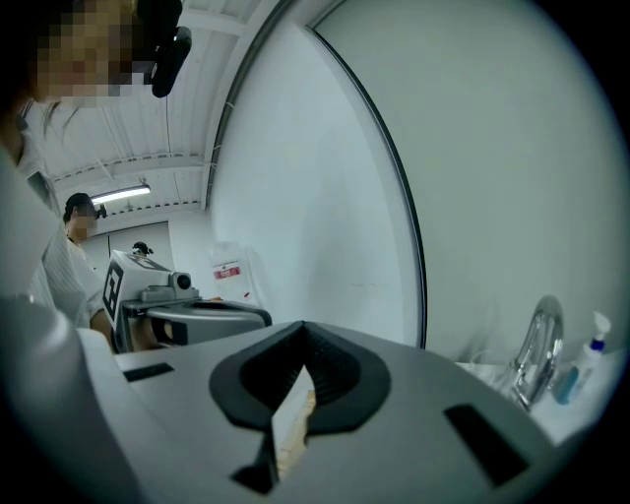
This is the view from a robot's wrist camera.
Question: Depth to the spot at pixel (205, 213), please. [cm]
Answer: 319.2 cm.

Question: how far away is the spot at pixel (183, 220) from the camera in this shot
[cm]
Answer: 287.2 cm.

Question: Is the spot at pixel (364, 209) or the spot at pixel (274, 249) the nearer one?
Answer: The spot at pixel (364, 209).

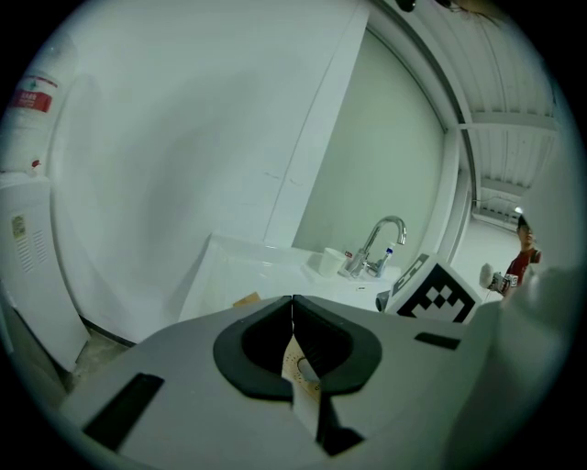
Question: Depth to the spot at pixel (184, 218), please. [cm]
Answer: 30.7 cm.

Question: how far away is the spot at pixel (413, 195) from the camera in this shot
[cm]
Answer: 85.7 cm.

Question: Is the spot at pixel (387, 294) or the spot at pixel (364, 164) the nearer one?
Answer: The spot at pixel (387, 294).

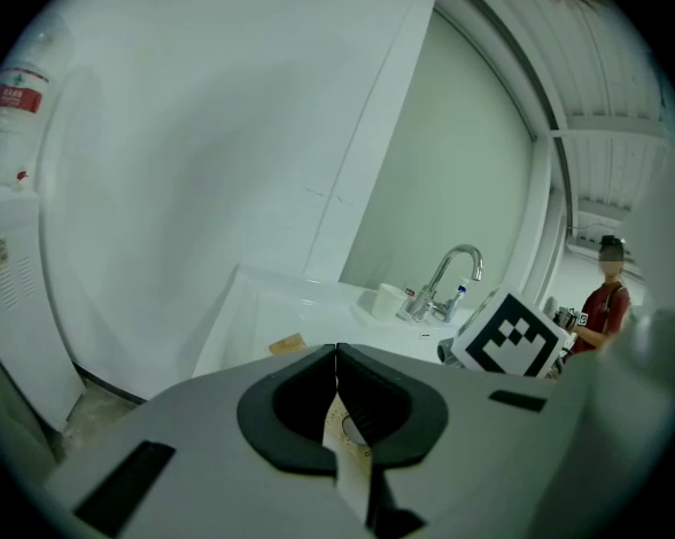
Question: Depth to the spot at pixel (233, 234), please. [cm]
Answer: 32.6 cm.

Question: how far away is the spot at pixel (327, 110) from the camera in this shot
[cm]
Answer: 30.0 cm.

